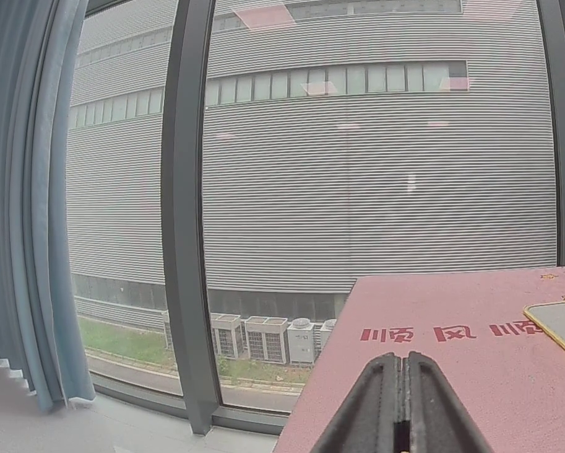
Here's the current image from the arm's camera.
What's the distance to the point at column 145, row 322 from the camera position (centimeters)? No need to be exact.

150 centimeters.

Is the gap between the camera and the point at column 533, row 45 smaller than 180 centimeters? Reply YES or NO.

YES.

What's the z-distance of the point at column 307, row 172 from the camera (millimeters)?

1213 millimeters.

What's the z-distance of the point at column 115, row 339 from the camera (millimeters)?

1598 millimeters.

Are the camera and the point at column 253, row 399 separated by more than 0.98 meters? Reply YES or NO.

YES.

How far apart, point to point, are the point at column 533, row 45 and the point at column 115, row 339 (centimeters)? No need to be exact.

229 centimeters.

